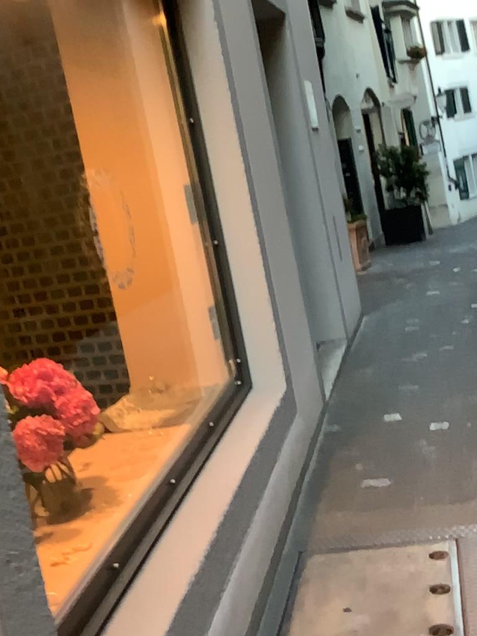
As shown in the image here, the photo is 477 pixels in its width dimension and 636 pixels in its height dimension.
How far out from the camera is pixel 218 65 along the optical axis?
3.78 metres

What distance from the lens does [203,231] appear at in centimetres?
388

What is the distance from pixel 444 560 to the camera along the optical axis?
300cm

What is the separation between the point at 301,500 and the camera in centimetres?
366

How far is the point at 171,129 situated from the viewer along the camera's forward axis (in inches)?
149

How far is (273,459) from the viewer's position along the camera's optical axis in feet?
11.3

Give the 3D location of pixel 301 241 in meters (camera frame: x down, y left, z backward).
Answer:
(-0.38, -0.31, -4.89)

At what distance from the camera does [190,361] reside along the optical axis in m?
3.93

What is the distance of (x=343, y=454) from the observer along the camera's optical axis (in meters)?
4.18

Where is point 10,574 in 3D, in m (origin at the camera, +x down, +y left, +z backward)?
(0.38, 0.34, -1.45)

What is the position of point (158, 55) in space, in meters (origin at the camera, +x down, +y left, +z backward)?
(-1.01, 0.31, -3.72)

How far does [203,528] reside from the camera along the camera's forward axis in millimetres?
2649
